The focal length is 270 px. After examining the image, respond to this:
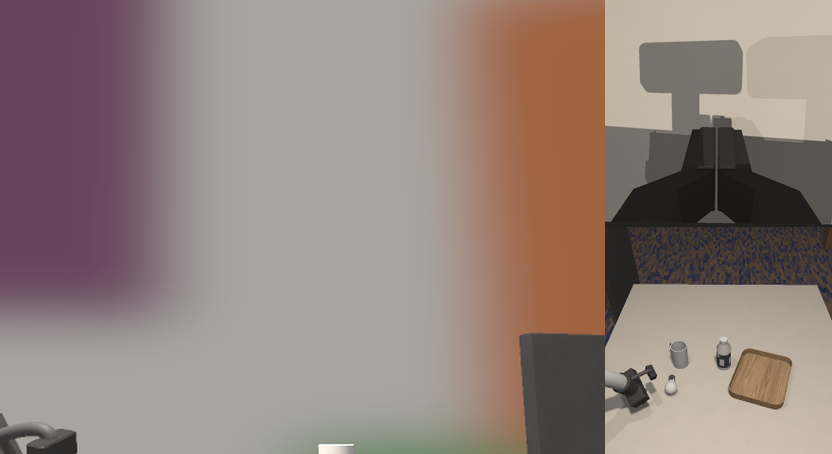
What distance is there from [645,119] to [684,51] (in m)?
0.046

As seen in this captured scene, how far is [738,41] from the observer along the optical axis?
5.38 inches

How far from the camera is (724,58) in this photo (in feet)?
0.460

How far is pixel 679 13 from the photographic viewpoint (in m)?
0.143

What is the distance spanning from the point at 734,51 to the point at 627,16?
65 mm

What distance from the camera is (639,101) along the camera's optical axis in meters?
0.158

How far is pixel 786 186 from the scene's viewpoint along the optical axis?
0.087 metres

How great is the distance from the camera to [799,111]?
13.4 centimetres

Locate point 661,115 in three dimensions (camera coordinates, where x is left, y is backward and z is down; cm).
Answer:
(3.3, -15.6, 0.1)

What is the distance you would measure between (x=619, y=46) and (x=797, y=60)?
0.324ft

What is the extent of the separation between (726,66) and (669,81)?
3.4 cm

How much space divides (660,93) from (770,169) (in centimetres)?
7.3

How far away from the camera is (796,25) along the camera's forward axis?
0.420 feet

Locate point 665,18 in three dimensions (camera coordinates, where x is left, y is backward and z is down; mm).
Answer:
(28, -146, -51)

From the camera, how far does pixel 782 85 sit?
13.4 centimetres

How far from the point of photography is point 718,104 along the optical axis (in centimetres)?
14.5

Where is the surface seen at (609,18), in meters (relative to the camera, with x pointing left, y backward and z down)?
(0.063, -0.155, -0.054)
